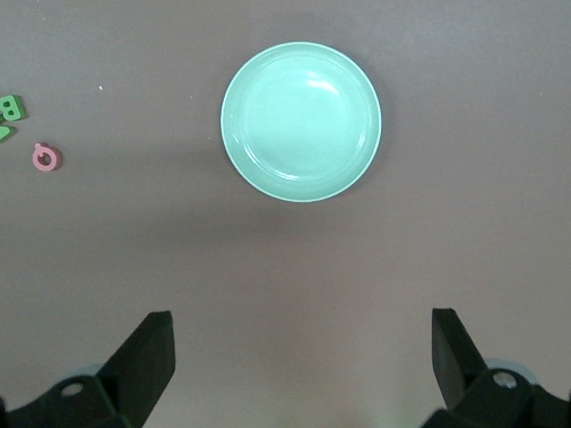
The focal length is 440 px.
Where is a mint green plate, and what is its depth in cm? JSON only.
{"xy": [300, 112], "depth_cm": 55.9}
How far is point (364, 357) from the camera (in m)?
0.62
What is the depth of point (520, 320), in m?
0.60
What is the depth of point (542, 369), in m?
0.62
